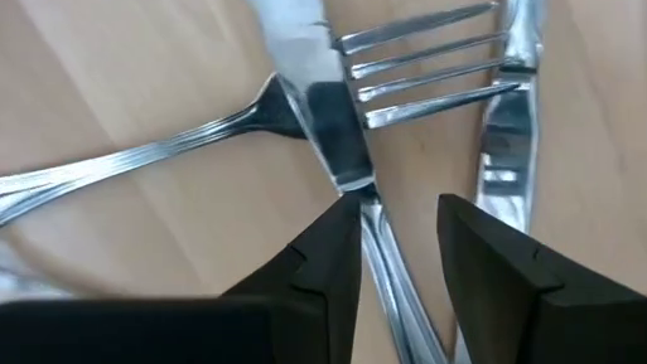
Right now, the knife at pixel (300, 71) is 5 centimeters from the gripper tips.
I need to move sideways to line up with the fork at pixel (212, 136), and the move is 6 centimeters to the left.
The estimated depth of the fork at pixel (212, 136) from the camera is 13 centimeters.
